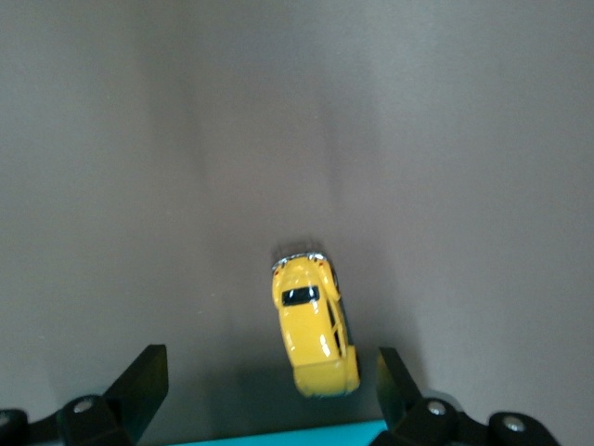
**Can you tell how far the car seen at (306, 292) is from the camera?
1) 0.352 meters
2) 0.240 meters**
2) 0.240 meters

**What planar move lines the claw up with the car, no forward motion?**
Right: 0.016 meters, up: 0.006 meters.

